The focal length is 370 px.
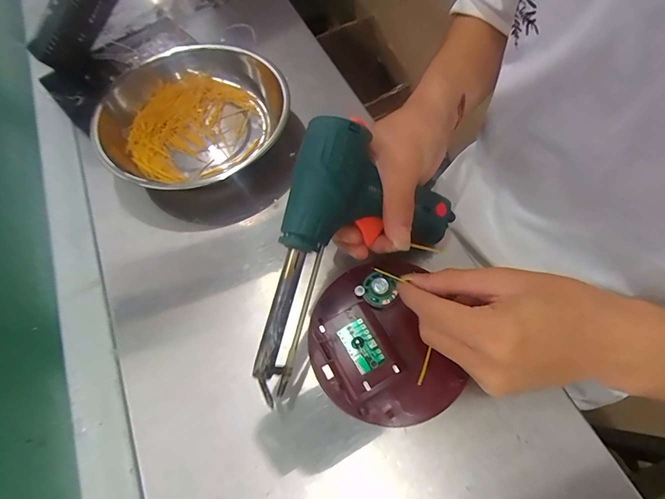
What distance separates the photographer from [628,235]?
0.27m

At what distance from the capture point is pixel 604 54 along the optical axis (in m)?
0.22

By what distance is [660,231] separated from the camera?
0.791 ft

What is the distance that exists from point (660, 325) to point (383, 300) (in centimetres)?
16.8

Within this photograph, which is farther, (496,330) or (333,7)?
(333,7)

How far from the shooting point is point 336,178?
9.28 inches

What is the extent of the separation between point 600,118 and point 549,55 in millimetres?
56

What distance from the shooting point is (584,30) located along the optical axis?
0.734 ft

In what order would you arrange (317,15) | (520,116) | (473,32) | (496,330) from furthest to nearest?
(317,15), (473,32), (520,116), (496,330)

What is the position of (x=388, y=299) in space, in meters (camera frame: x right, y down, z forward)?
(0.044, 0.039, 0.296)

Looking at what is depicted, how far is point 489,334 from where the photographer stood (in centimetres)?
20.0

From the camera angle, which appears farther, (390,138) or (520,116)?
(520,116)

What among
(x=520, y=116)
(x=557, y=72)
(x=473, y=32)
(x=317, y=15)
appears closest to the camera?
(x=557, y=72)

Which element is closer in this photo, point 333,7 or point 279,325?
point 279,325

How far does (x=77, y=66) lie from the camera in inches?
15.39

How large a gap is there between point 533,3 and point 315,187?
20.1 cm

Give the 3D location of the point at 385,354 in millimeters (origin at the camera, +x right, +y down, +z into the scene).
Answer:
(38, 76, 270)

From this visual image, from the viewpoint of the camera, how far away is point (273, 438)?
51.3cm

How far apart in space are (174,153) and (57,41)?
0.468ft

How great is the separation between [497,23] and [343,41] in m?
0.51

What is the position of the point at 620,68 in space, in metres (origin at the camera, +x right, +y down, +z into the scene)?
(0.165, -0.103, 0.214)

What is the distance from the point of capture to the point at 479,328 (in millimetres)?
204

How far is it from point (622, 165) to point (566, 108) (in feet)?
0.18
